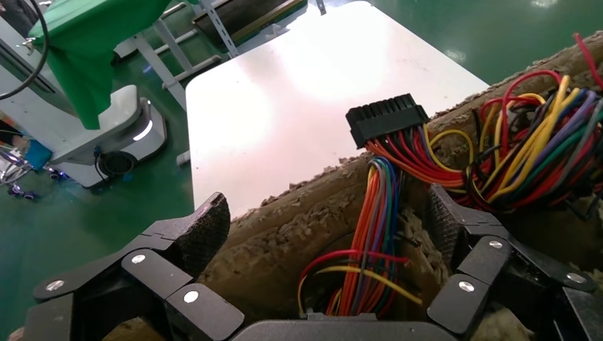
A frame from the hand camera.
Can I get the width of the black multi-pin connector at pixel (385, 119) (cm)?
1.9 centimeters
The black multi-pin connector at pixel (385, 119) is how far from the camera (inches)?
6.4 inches
